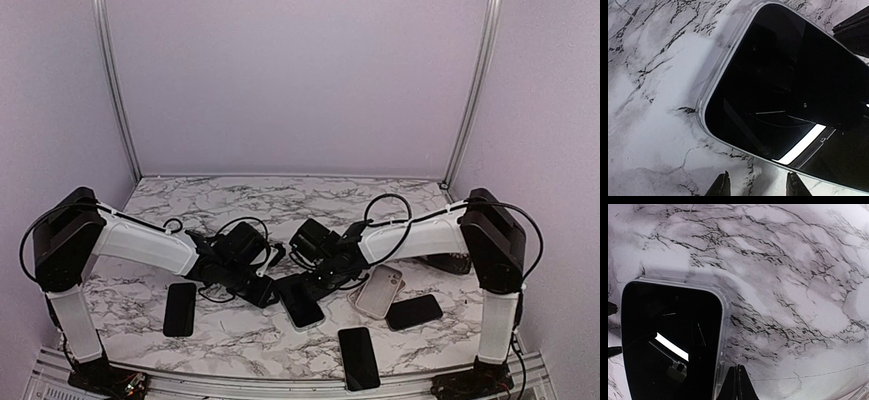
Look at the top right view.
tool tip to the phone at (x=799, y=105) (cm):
4.5
